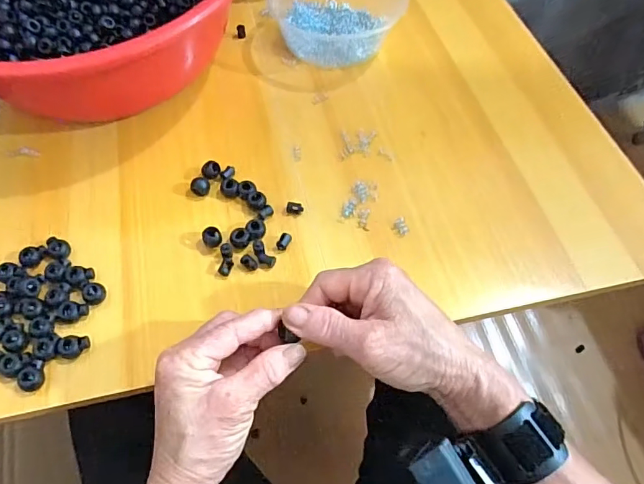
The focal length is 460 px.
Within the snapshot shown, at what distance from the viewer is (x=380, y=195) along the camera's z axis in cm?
42.0

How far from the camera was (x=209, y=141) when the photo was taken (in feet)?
1.477

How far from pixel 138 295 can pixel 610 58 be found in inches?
44.63

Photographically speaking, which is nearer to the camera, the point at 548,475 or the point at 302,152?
the point at 548,475

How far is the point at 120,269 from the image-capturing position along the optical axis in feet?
1.235

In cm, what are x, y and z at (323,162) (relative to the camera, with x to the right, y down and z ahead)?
(0.0, -7.5, 43.9)

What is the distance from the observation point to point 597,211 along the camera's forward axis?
0.418m

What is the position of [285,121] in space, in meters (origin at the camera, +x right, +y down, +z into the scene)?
(-0.038, -0.123, 0.467)

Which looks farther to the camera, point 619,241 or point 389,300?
point 619,241

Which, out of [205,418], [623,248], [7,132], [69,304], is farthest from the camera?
[7,132]

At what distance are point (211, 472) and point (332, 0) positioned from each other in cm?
50.3

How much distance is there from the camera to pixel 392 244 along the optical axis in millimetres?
396

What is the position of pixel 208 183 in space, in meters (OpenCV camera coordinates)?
(-0.104, -0.054, 0.416)

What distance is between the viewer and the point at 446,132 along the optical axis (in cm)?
45.6

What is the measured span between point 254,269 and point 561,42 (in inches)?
38.86

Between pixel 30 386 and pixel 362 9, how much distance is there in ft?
1.663

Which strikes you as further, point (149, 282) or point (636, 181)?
point (636, 181)

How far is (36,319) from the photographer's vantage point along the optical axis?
34.1cm

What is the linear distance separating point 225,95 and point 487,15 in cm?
32.2

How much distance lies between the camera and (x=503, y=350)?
89.6 cm

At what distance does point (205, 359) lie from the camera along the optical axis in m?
0.278

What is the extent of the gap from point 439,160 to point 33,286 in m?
0.368

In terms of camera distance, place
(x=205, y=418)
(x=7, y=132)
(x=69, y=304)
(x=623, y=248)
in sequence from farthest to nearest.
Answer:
(x=7, y=132)
(x=623, y=248)
(x=69, y=304)
(x=205, y=418)
